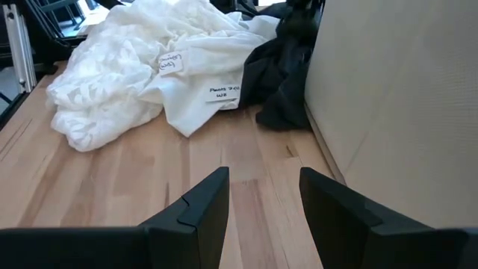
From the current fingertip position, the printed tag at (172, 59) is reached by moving 114 millimeters to the left, 36 millimeters up and 278 millimeters forward.
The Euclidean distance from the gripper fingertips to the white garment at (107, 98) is 277 millimeters.
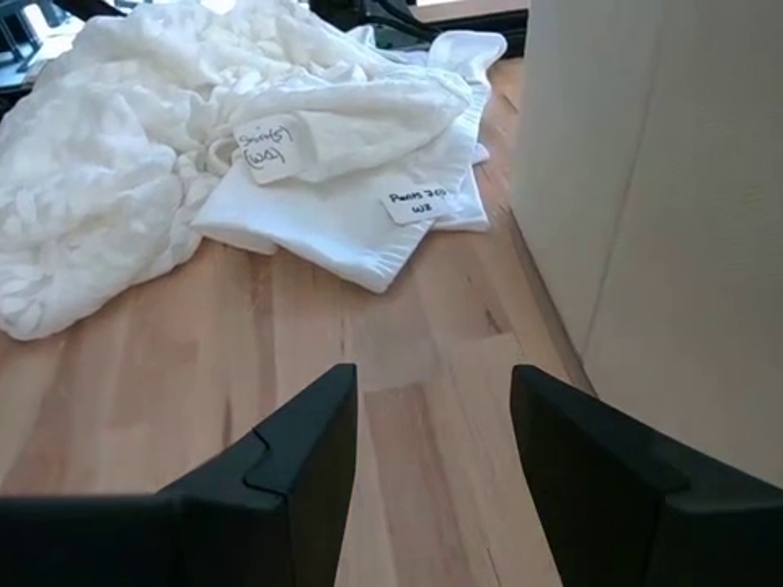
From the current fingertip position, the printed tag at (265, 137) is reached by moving 91 millimeters to the left, 31 millimeters up and 270 millimeters forward.
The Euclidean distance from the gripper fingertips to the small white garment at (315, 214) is 242 millimeters.
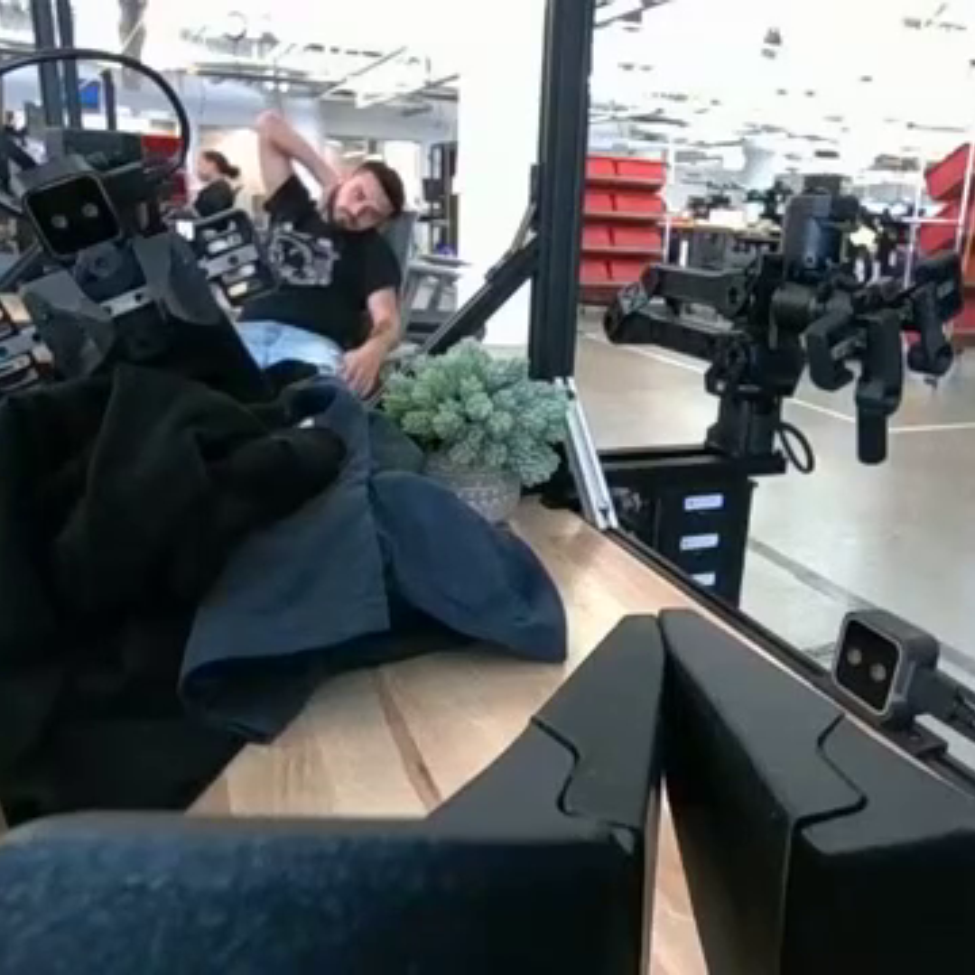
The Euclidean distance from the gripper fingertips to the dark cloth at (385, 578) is 398 millimeters.
